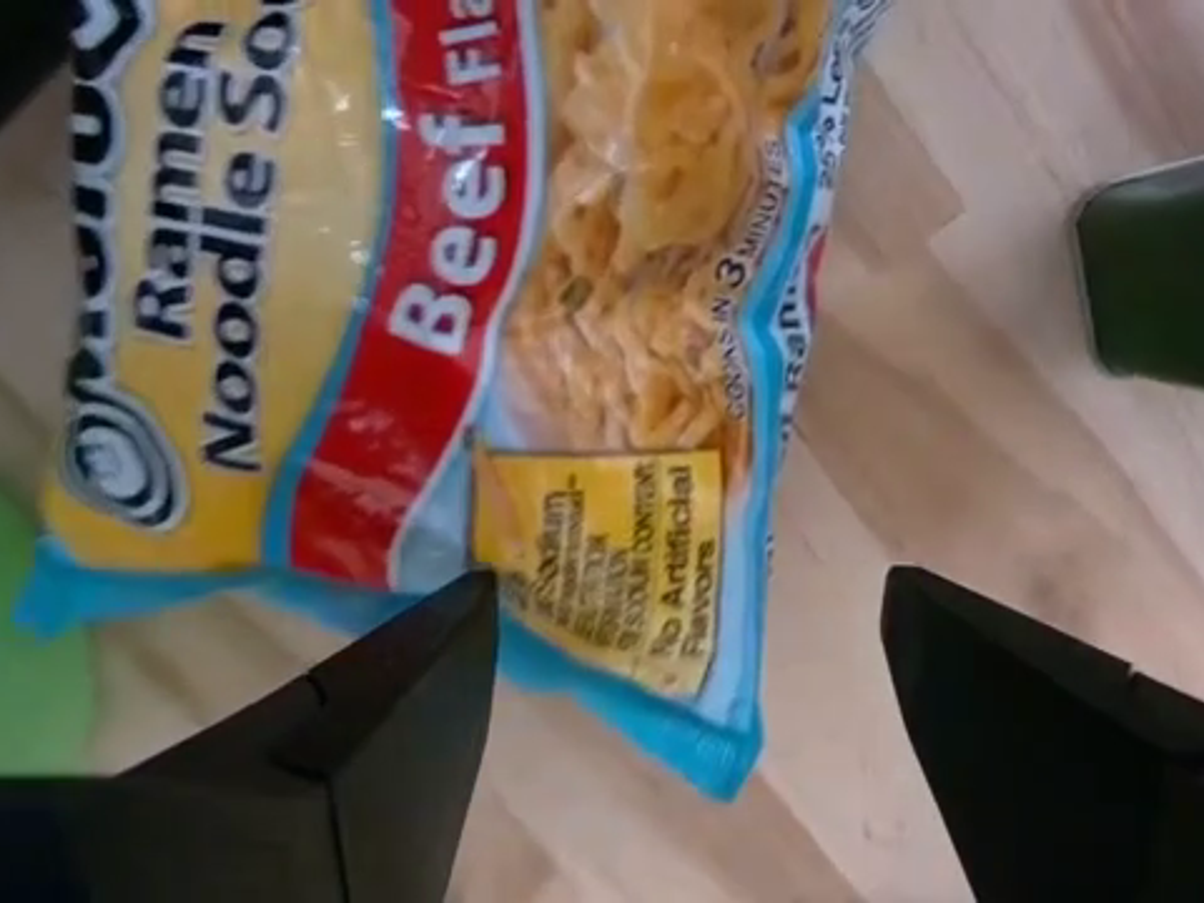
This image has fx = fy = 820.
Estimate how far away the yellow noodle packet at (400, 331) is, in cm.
10.8
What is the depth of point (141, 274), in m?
0.101
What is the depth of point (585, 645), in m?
0.115
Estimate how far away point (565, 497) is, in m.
0.109
